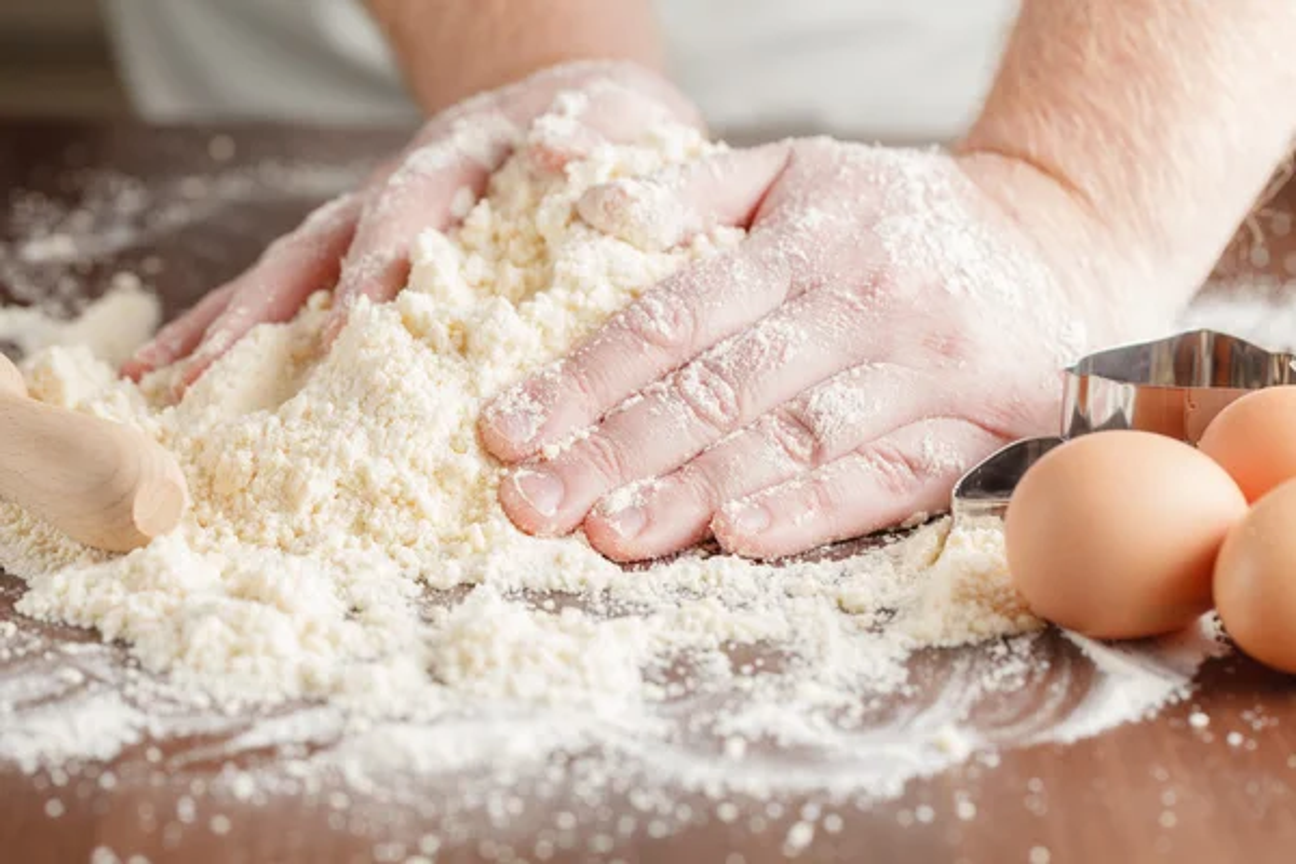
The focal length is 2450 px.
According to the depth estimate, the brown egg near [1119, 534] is 0.547 meters from the camera.
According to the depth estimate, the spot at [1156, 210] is 0.707 meters from the camera.
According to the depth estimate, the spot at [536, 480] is 0.619 meters from the camera.
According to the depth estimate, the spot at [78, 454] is 0.589 meters from the camera.
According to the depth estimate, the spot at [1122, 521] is 0.546 meters from the camera.
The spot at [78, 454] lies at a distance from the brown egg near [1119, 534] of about 0.246 meters.
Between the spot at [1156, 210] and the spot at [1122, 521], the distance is 0.186 meters.
